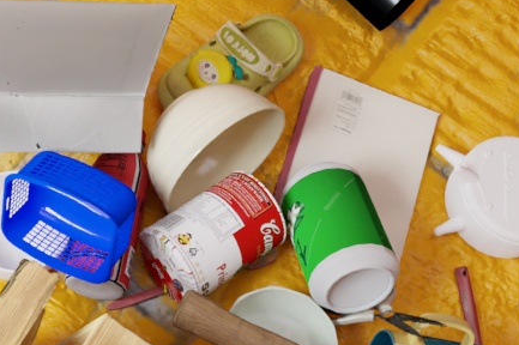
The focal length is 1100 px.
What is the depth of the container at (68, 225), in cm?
98.8
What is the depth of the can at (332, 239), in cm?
107.3
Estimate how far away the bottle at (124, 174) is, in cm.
108.0
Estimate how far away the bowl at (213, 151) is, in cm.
108.5
